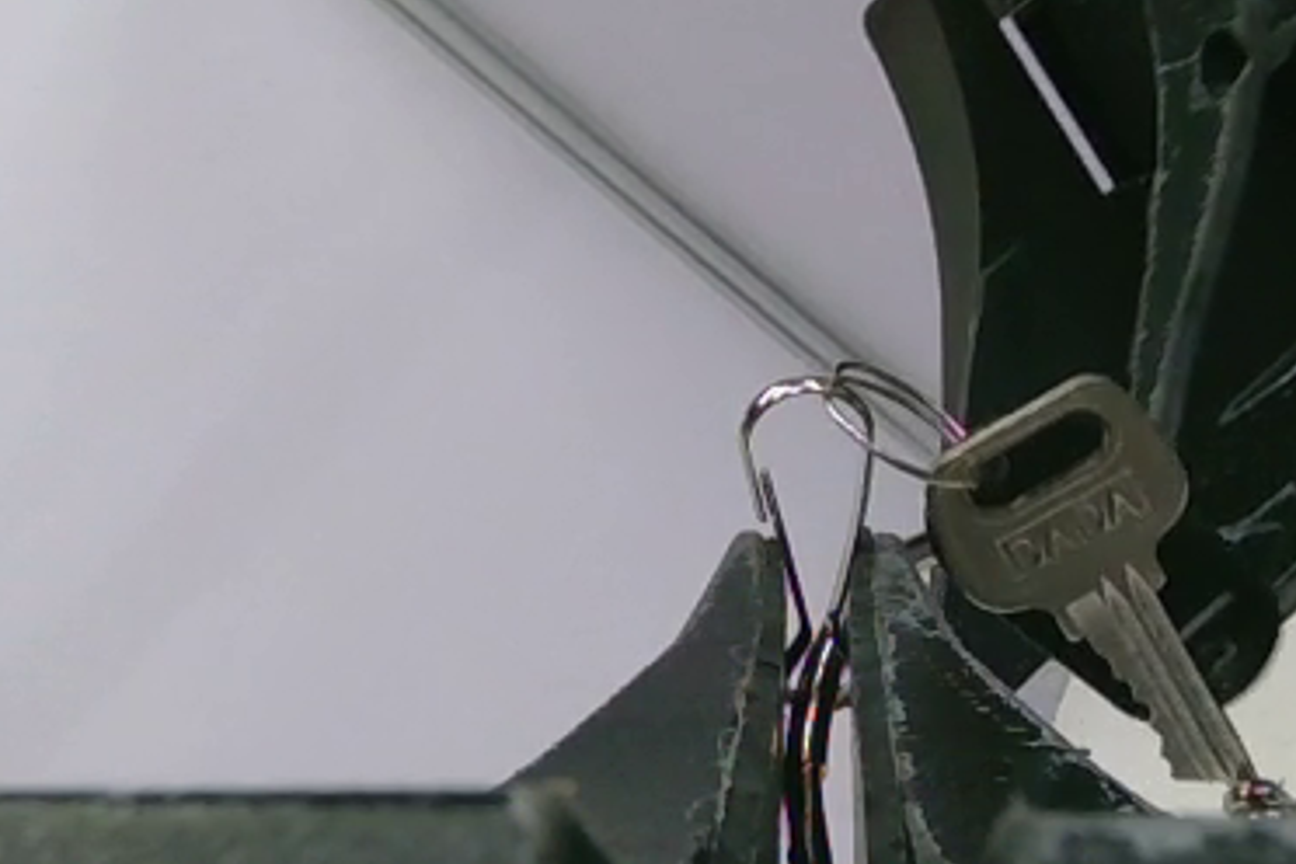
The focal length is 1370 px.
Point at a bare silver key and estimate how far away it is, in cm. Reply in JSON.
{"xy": [1053, 506], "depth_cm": 16.3}
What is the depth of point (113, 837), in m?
0.03
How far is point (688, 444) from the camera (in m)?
0.97
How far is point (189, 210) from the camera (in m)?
0.85
